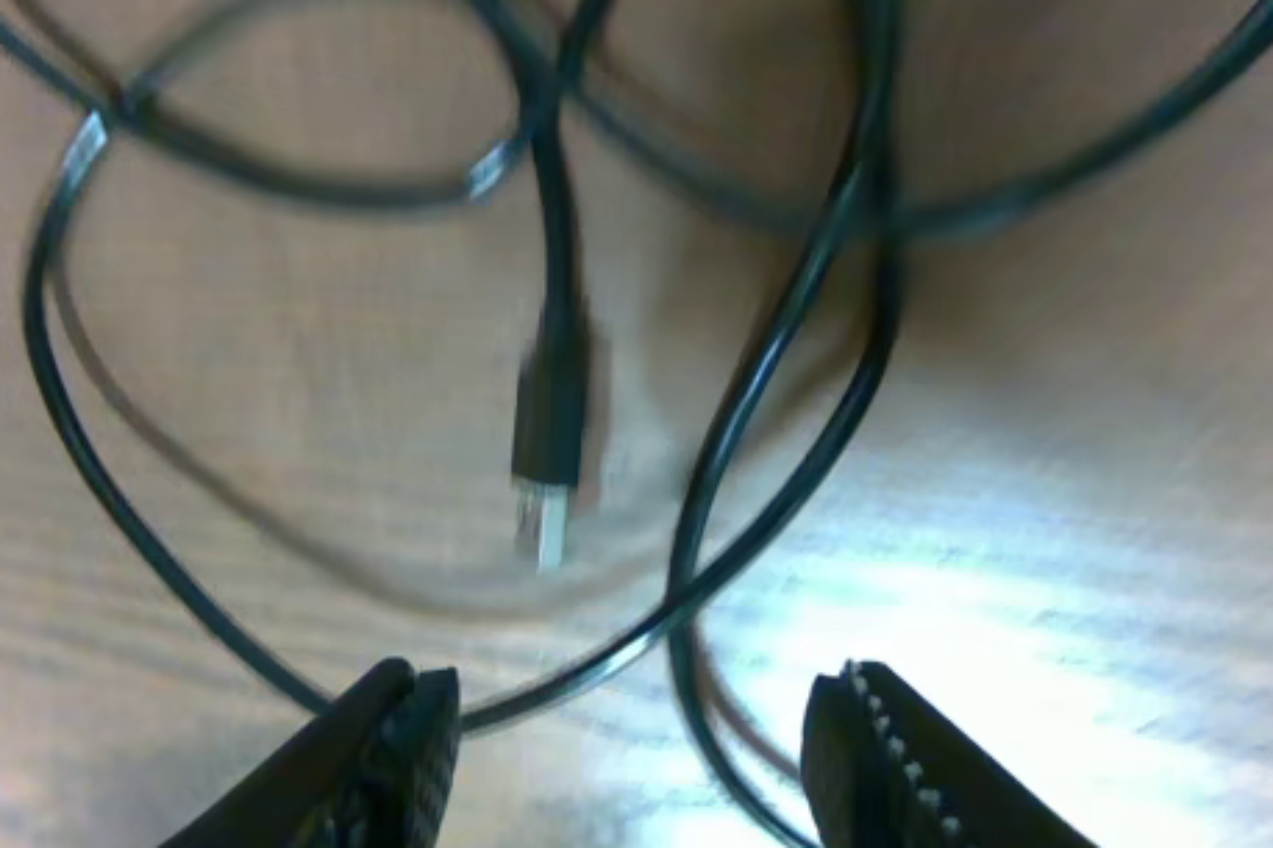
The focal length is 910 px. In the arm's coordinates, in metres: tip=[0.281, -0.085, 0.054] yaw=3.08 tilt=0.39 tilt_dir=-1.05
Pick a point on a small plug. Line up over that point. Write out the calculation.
Small plug: at (554, 371)
Where the gripper would land: (704, 545)
Offset right in the image ≈ -0.027 m
Offset up in the image ≈ 0.029 m
Image right, in the arm's axes = (cos(yaw), sin(yaw)) = (cos(3.08), sin(3.08)) = (-0.998, 0.062)
Image up, in the arm's axes = (-sin(yaw), cos(yaw)) = (-0.062, -0.998)
Move = offset right × image right + offset up × image up = -0.027 × (-0.998, 0.062) + 0.029 × (-0.062, -0.998) = (0.025, -0.031) m
New position = tip + move = (0.281, -0.085) + (0.025, -0.031) = (0.306, -0.116) m
Distance to move = √(0.025² + (-0.031)²) = 0.040 m
Lined up before moving (within 0.02 m)? 0.040 ≥ 0.02, so no
